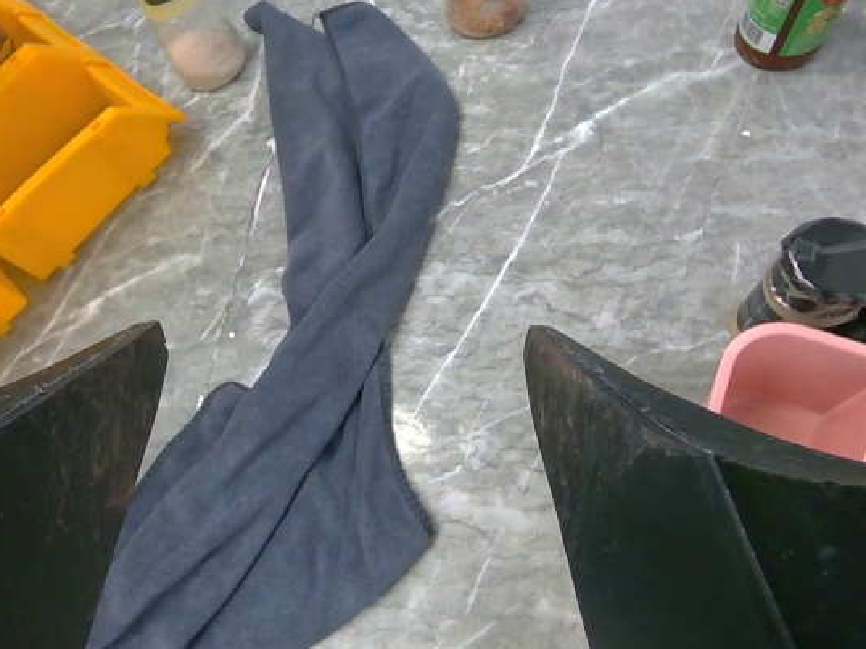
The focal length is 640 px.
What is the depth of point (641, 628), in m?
0.086
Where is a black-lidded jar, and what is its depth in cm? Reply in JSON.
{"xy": [813, 285], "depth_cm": 26.3}
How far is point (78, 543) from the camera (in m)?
0.108
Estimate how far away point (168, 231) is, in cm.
49.1
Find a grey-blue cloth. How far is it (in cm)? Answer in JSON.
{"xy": [277, 516], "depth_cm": 36.8}
